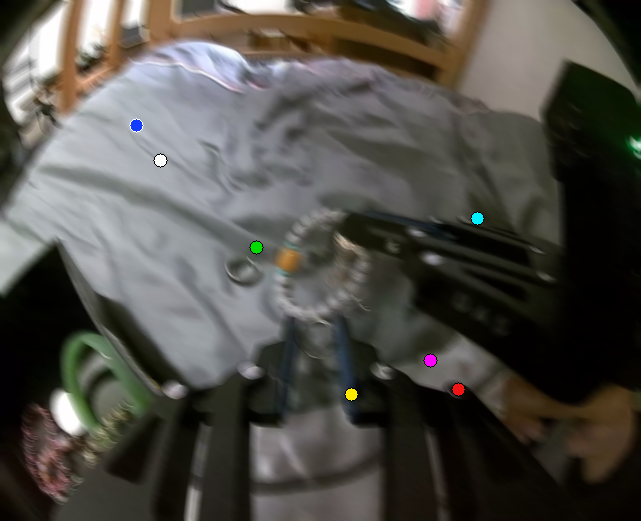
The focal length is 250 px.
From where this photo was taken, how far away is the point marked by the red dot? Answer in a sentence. The depth of the point marked by the red dot is 6.6cm.
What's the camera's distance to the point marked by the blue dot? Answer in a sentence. The depth at the point marked by the blue dot is 19.6cm.
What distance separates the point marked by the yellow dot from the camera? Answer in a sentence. From the viewpoint of this photo, the point marked by the yellow dot is 7.3cm away.
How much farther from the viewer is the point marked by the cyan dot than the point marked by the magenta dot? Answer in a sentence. How much farther the point marked by the cyan dot is than the point marked by the magenta dot from the camera: 6.5cm.
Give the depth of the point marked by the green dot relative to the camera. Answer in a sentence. The point marked by the green dot appears at a camera distance of 17.3cm.
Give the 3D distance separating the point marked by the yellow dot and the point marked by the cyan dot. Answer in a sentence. The point marked by the cyan dot lies at a distance from the point marked by the yellow dot of about 22.6cm.
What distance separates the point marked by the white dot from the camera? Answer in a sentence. The photo places the point marked by the white dot at a depth of 19.5cm.
